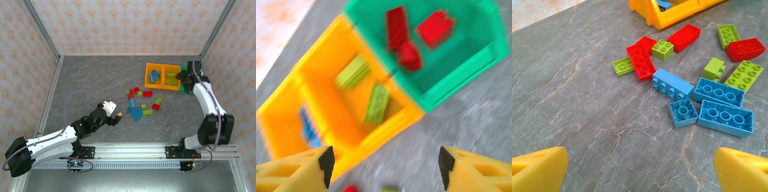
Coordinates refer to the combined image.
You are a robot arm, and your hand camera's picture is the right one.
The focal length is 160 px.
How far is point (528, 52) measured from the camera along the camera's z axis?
38.5 cm

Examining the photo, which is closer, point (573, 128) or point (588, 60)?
point (573, 128)

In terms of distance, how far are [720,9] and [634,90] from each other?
1.009 ft

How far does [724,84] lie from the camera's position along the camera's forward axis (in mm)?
242

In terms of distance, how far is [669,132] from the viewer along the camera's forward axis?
0.23 m

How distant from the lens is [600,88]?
0.29 metres

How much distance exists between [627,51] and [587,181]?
210mm

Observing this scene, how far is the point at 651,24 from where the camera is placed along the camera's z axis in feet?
1.23

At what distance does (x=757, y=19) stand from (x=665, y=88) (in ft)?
0.94

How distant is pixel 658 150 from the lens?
0.704 feet

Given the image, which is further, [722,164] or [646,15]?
[646,15]

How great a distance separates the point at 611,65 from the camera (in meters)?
0.32

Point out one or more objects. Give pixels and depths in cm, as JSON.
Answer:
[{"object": "small blue square", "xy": [682, 112], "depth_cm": 22.6}, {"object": "table", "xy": [584, 120], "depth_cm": 25.6}]

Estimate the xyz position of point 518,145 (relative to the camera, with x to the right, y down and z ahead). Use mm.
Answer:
(-188, 77, 246)

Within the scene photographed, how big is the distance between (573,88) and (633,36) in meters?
0.18

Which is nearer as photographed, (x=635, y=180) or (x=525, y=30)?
(x=635, y=180)

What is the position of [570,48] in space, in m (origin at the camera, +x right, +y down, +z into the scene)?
(-0.159, -0.113, 0.371)

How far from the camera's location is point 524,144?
0.806 ft
